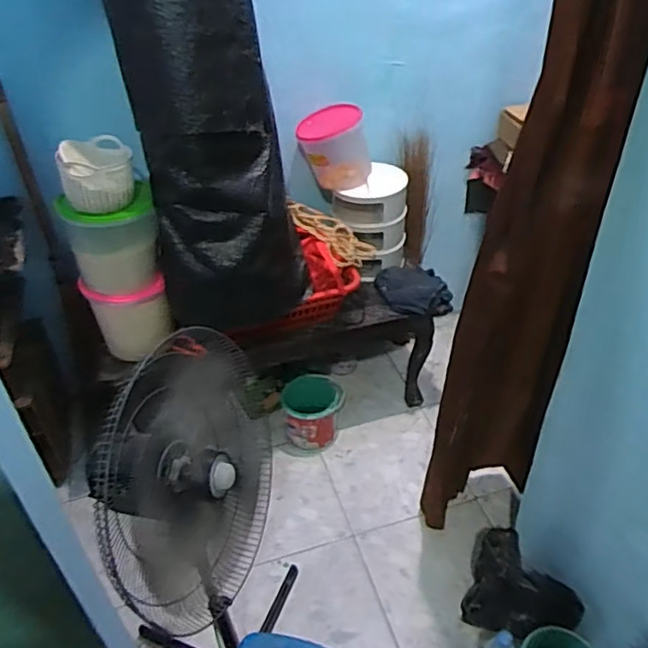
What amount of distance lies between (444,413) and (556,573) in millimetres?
475

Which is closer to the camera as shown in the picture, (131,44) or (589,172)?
(589,172)

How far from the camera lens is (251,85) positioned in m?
1.42

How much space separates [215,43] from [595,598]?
4.788ft

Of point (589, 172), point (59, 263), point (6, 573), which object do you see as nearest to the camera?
point (6, 573)

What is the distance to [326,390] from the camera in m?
2.04

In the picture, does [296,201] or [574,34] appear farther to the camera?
[296,201]

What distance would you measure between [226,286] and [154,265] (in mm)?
241

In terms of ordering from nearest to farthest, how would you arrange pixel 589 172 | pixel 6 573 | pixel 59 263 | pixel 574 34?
1. pixel 574 34
2. pixel 6 573
3. pixel 589 172
4. pixel 59 263

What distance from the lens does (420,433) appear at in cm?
206.6

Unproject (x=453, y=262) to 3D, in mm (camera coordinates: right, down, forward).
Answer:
(485, -232, 2283)

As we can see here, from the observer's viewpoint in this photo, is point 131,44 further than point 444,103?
No

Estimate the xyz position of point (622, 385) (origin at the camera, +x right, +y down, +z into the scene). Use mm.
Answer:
(545, 112, 1114)

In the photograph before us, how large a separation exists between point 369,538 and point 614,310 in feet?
3.35

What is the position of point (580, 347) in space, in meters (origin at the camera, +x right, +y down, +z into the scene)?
(0.508, 0.046, 1.206)

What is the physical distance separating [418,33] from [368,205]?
52.7 cm

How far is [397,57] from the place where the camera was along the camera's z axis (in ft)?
6.07

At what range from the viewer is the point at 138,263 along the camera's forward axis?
5.251 feet

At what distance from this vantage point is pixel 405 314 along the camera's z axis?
1871mm

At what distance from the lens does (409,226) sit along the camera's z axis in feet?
7.19

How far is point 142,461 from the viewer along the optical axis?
896 mm

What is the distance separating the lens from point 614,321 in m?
1.10

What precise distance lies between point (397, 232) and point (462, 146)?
0.43 meters
